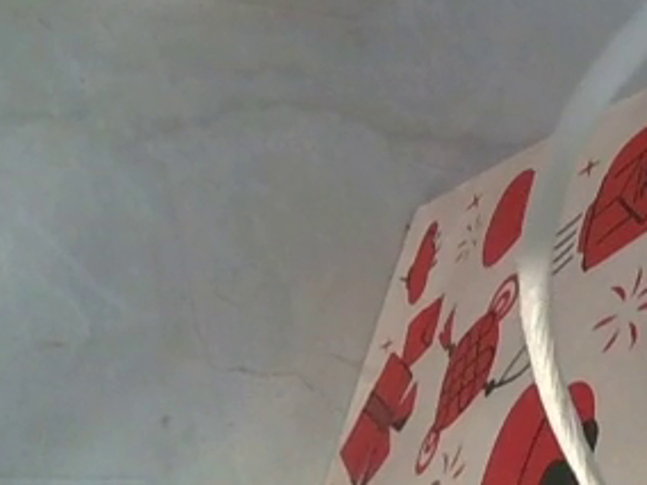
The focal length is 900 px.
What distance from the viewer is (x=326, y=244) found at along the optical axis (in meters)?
0.390

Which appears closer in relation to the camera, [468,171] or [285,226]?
[285,226]

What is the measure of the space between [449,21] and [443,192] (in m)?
0.086

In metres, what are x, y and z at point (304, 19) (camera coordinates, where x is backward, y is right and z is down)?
(-0.407, -0.008, -0.100)

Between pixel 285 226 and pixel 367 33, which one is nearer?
pixel 285 226

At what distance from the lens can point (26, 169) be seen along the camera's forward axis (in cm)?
36.1

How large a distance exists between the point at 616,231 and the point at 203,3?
9.63 inches

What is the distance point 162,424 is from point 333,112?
15.2 cm

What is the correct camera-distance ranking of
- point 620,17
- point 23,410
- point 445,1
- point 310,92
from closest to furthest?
point 23,410
point 310,92
point 445,1
point 620,17

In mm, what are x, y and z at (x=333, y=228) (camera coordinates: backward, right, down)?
(-392, 5, -6)

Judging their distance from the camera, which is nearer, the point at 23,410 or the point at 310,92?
the point at 23,410

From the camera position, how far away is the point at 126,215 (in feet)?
1.210

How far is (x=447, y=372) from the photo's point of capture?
27.9 cm

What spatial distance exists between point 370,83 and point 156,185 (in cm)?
10.8

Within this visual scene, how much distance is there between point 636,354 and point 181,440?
0.224 metres

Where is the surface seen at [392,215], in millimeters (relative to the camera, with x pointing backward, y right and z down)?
(-401, 32, -12)

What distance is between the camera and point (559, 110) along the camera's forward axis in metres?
0.438

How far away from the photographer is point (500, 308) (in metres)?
0.262

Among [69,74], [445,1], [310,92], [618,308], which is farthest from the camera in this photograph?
[445,1]

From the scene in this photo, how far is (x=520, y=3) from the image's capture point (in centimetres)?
44.4

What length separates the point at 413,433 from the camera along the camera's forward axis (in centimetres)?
28.5

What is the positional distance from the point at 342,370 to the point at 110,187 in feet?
0.394

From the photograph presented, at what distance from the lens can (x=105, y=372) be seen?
0.355m
